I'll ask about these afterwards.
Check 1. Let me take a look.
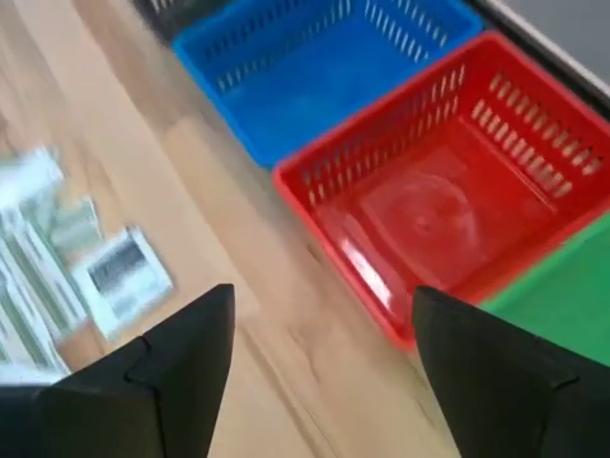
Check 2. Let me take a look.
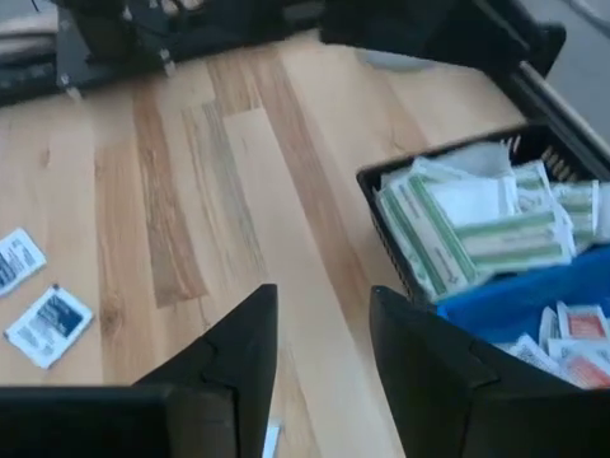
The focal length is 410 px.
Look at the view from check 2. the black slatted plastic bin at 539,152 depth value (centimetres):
32.2
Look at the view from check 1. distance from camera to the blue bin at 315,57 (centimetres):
30.5
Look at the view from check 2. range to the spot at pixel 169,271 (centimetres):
32.3
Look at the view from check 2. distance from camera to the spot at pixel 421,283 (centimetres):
25.3
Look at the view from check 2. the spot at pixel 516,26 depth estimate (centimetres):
18.3
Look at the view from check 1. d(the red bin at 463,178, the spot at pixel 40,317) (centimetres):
28.4
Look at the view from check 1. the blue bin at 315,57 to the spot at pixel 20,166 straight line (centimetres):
23.6
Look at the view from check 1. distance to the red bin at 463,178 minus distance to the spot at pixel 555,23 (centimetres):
-4.2
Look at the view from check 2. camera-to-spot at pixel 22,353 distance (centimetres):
29.1
